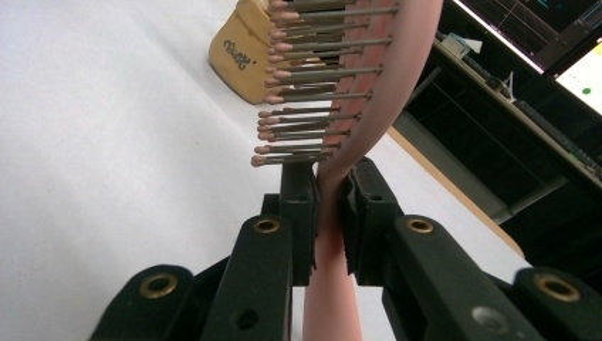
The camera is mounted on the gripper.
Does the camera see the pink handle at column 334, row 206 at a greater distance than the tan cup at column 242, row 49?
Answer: no
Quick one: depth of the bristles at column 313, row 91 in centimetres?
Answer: 9.0cm
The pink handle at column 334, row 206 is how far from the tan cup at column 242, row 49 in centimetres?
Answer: 22.0cm
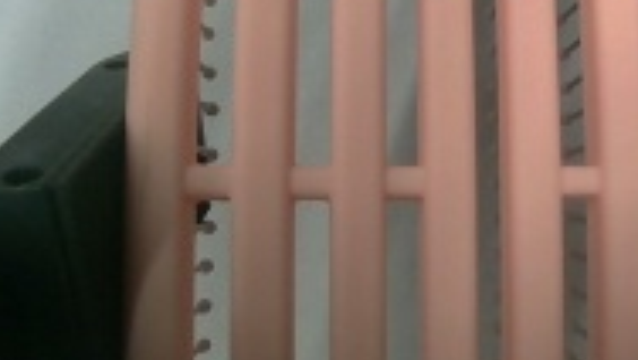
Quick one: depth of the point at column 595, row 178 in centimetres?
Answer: 6.8cm
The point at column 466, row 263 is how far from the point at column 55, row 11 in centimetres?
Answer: 11.3cm
